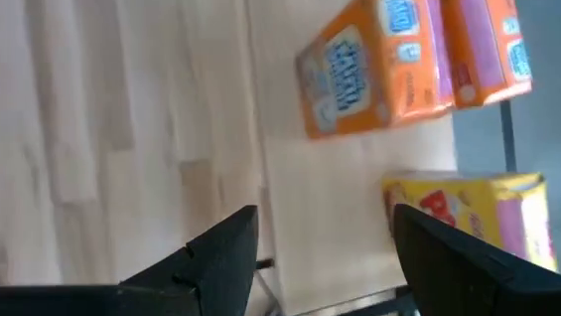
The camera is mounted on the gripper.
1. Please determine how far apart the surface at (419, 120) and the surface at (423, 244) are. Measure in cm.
10.8
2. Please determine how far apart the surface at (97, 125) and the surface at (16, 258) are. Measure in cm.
15.9
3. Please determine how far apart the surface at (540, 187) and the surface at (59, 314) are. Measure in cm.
22.9
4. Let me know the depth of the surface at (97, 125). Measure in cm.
36.9
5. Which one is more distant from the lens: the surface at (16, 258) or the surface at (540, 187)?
surface at (16, 258)
